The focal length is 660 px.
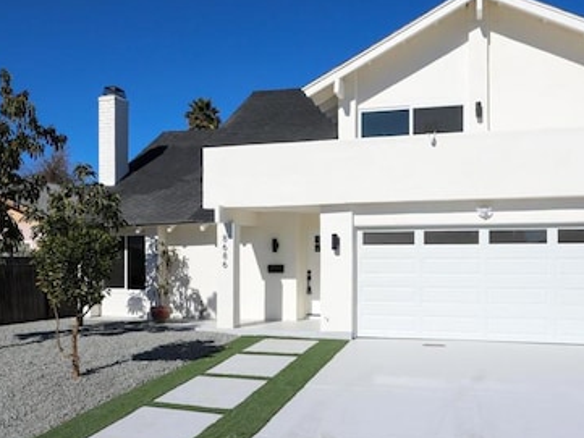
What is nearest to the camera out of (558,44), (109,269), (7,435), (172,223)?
(7,435)

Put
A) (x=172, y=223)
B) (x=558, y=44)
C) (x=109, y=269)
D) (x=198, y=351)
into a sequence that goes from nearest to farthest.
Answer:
(x=109, y=269) → (x=198, y=351) → (x=558, y=44) → (x=172, y=223)

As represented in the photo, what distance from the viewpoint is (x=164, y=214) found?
17141mm

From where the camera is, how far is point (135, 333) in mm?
13993

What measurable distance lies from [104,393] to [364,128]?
8494 millimetres

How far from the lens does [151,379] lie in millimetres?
9743

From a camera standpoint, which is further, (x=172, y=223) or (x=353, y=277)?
(x=172, y=223)

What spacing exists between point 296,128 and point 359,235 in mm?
5965

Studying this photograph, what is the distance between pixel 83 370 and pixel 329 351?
13.8 ft

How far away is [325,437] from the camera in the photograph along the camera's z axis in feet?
23.4

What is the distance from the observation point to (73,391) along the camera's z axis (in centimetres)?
899

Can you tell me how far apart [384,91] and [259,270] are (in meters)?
5.12

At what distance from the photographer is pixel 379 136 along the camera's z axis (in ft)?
47.7

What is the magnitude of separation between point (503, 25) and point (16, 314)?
13.5 meters

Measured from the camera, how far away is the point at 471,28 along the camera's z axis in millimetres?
14288

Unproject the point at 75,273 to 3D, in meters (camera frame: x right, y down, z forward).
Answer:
(-3.16, 0.80, 9.43)

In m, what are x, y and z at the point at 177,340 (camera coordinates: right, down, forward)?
(-2.31, 2.43, 13.02)

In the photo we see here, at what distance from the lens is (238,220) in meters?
14.8

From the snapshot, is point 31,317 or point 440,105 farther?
point 31,317

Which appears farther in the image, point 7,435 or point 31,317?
point 31,317

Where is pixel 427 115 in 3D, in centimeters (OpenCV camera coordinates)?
(295, -225, 1452)

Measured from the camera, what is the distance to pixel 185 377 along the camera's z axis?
9.83 meters

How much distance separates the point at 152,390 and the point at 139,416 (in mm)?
1135
